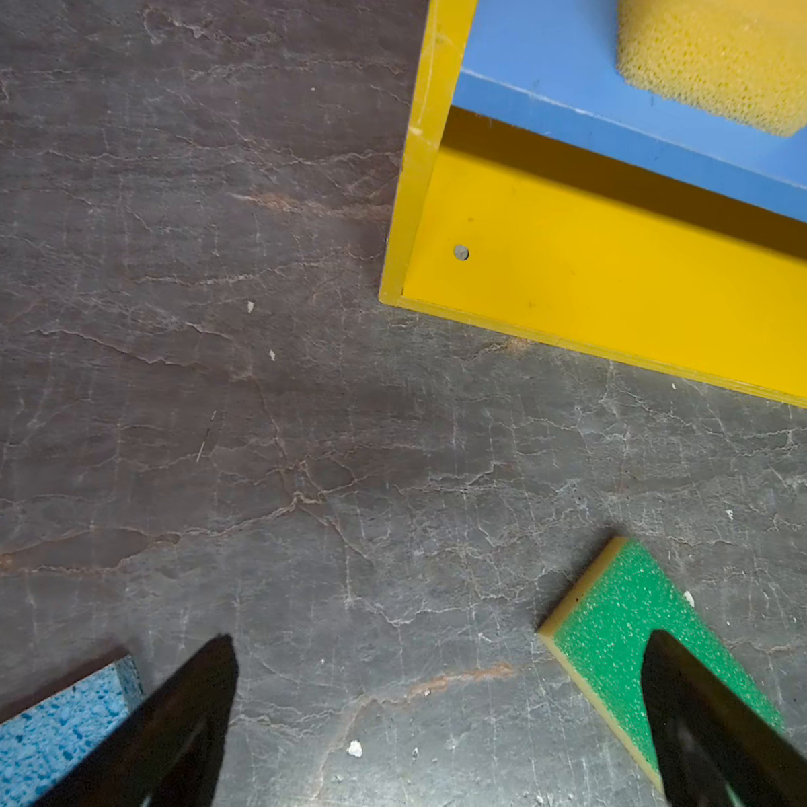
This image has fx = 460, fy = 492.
Hey, is the blue foam sponge at x=11, y=763 within 10 inches of your fingertips right now? Return a boolean. True
I need to line up with the yellow sponge at x=760, y=62. How far sideways? (Unit: inches) Reply in plain English. 3.8 inches to the right, more or less.
By how much should the gripper move forward to bring its tips level with the yellow bottom board at x=621, y=264? (Unit: inches) Reply in plain English. That'd be 9.4 inches.
Need to know: does aligning with the yellow bottom board at x=621, y=264 require a leftward move of the jaws? Return a boolean. False
